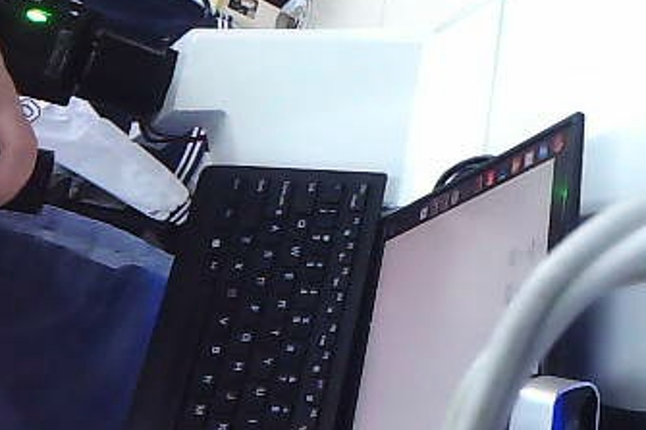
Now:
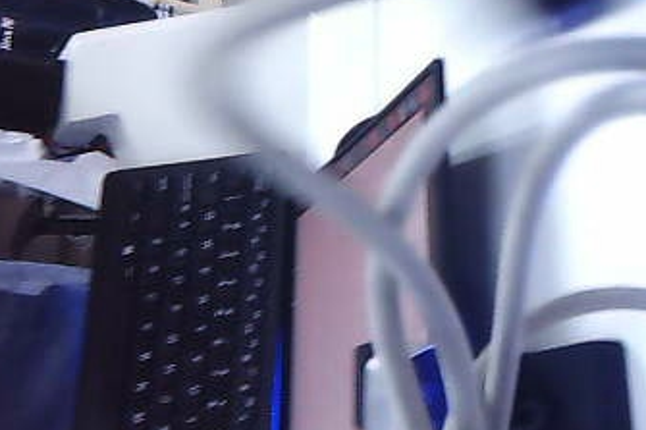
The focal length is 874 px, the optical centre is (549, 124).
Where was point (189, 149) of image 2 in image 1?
[287, 156]
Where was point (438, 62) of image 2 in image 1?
[580, 116]
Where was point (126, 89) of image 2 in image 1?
[235, 88]
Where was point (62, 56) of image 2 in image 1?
[175, 47]
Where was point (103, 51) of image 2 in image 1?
[217, 48]
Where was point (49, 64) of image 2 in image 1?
[162, 52]
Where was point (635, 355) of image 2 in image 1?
out of view
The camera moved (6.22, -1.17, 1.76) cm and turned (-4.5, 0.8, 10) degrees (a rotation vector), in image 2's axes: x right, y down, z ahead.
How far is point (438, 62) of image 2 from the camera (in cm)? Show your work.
In image 1: (580, 116)
Lens distortion: small
With the camera's turn undone = (580, 116) rotated by (4.5, -0.8, -10) degrees = (560, 43)
Parallax in x = 560 - 438 = 122 px
Pixels from centre = 560 - 549 = 11 px
Depth = (focal length * move right - pixels from centre * move ahead) / parallax = (874 * 6.22 - 11 * 1.76) / 122 = (5436.28 - 19.36) / 122 = 5416.92 / 122 = 44.4 cm
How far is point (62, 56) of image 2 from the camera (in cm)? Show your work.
In image 1: (175, 47)
Lens distortion: small
With the camera's turn undone = (175, 47) rotated by (4.5, -0.8, -10) degrees = (144, 45)
Parallax in x = 144 - 62 = 82 px
Pixels from centre = 144 - 549 = -405 px
Depth = (focal length * move right - pixels from centre * move ahead) / parallax = (874 * 6.22 - (-405) * 1.76) / 82 = (5436.28 - (-712.8)) / 82 = 6149.08 / 82 = 75.0 cm
